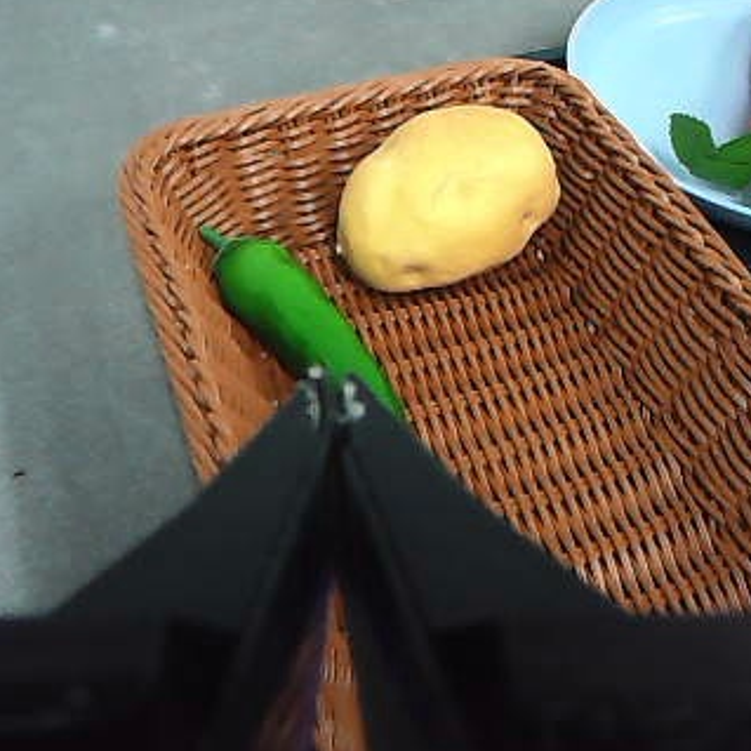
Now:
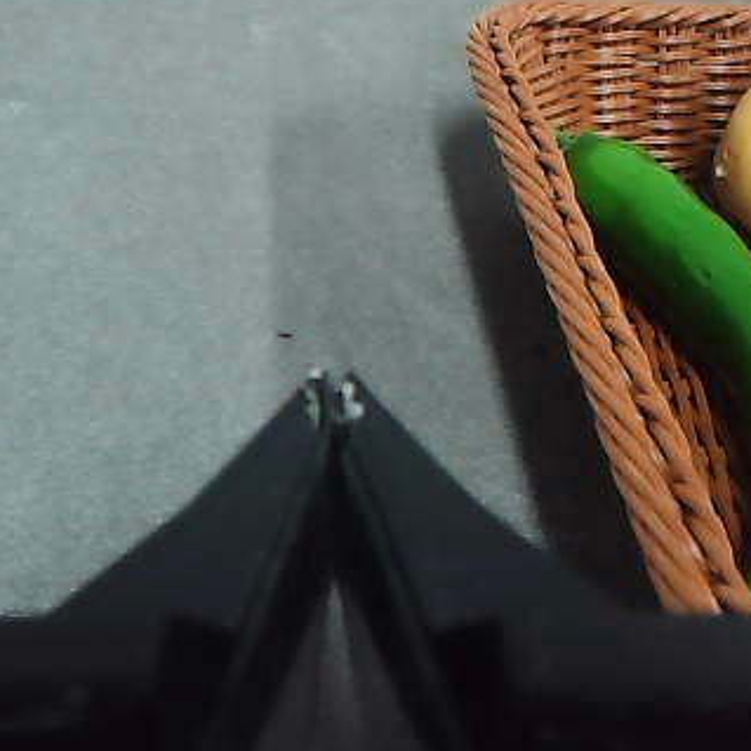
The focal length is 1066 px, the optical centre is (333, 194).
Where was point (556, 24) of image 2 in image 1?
[195, 144]
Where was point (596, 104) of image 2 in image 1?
[247, 195]
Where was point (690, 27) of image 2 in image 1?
[305, 119]
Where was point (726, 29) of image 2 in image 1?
[334, 113]
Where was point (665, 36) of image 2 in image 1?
[287, 130]
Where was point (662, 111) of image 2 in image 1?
[301, 187]
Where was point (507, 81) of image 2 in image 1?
[148, 232]
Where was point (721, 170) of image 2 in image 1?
[340, 247]
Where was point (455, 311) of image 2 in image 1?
[156, 409]
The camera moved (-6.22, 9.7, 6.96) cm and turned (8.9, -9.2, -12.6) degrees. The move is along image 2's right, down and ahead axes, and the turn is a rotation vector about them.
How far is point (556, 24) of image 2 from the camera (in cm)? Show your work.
Same point in image 1: (195, 144)
Lens distortion: small
Without the rotation = (195, 144) rotated by (-8.9, 9.2, 12.6) degrees = (362, 299)
Parallax in y = 299 - 24 = 275 px
Pixels from centre = 299 - 194 = 105 px
Depth = (focal length · move down - pixels from centre · move ahead) / parallax = (1066 · 9.7 - 105 · 6.96) / 275 = (10340.2 - 730.8) / 275 = 9609.4 / 275 = 34.9 cm
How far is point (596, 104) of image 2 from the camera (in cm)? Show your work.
Same point in image 1: (247, 195)
Lens distortion: small
Without the rotation = (247, 195) rotated by (-8.9, 9.2, 12.6) degrees = (401, 361)
Parallax in y = 361 - 104 = 257 px
Pixels from centre = 361 - 194 = 167 px
Depth = (focal length · move down - pixels from centre · move ahead) / parallax = (1066 · 9.7 - 167 · 6.96) / 257 = (10340.2 - 1162.32) / 257 = 9177.88 / 257 = 35.7 cm
